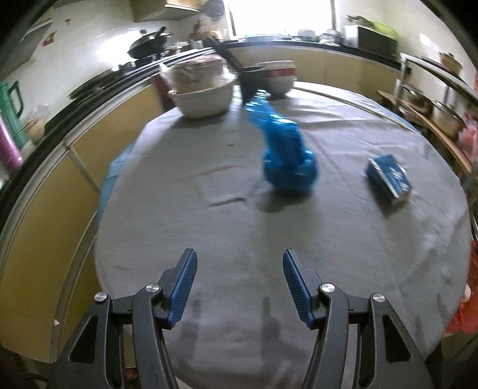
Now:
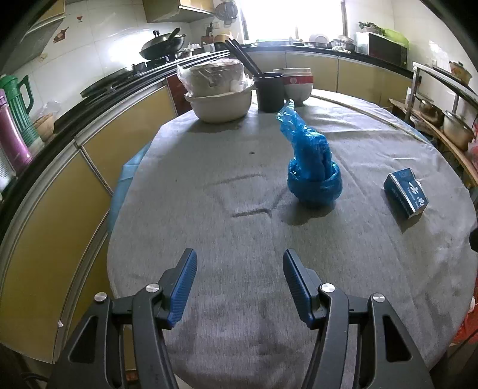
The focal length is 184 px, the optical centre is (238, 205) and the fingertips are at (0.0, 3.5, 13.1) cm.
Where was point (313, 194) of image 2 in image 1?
[288, 181]
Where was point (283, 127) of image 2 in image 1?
[252, 116]
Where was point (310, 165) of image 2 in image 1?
[281, 153]
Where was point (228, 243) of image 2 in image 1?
[204, 232]
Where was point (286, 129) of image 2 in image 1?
[256, 118]
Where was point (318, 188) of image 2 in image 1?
[293, 175]
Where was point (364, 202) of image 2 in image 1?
[344, 189]
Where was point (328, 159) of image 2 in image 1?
[300, 146]
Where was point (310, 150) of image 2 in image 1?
[280, 137]
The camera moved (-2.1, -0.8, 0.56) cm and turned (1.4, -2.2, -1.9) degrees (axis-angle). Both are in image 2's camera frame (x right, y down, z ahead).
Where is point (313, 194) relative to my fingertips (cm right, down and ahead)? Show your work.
Match in image 1: (288, 181)
Lens distortion: too large to triangulate
Depth ≈ 20.6 cm
Right of the camera ≈ 9.0 cm
Down from the camera ≈ -1.3 cm
Offset = (right, down, depth) - fingertips = (9.0, -1.3, 20.6) - (0.0, 3.5, 13.1) = (9.0, -4.8, 7.5) cm
If I closed now, would that point be between the fingertips? no
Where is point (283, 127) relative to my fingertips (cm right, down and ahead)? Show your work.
Match in image 1: (252, 116)
Lens distortion: too large to triangulate
Depth ≈ 17.3 cm
Right of the camera ≈ 4.6 cm
Down from the camera ≈ -8.0 cm
Offset = (right, down, depth) - fingertips = (4.6, -8.0, 17.3) - (0.0, 3.5, 13.1) = (4.6, -11.5, 4.2) cm
If I closed now, would that point be between the fingertips? no
